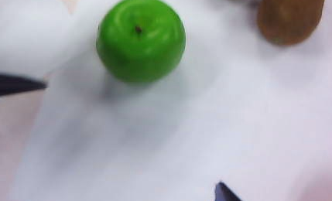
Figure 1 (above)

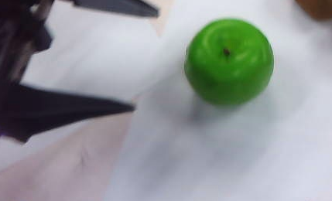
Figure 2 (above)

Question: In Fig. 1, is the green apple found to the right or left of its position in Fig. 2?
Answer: left

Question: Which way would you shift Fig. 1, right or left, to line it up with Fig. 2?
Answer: right

